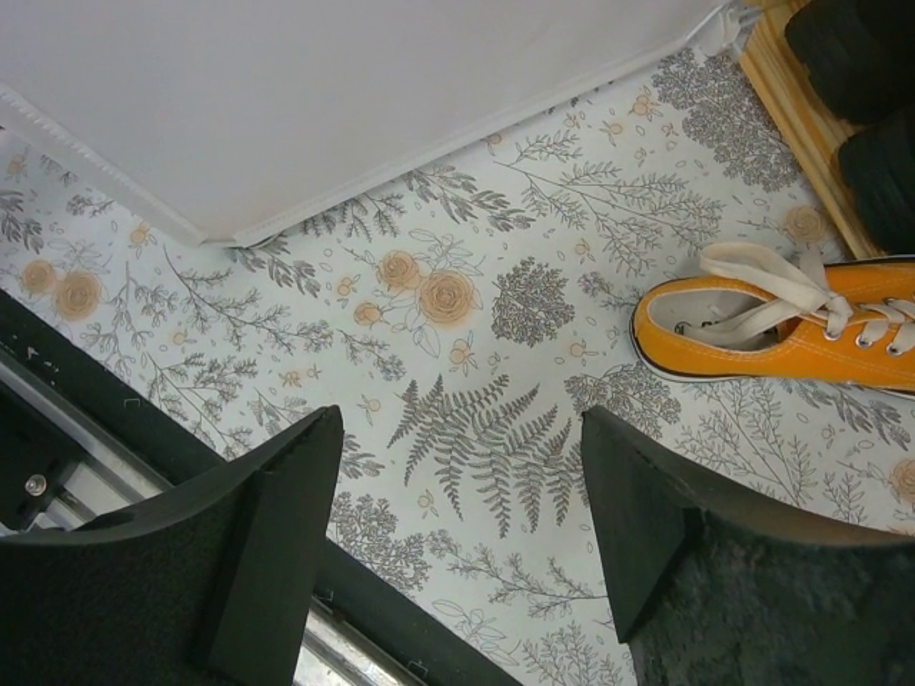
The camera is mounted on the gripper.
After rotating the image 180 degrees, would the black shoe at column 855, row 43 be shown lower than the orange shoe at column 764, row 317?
Yes.
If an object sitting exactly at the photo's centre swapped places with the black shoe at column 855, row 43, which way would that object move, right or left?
Right.
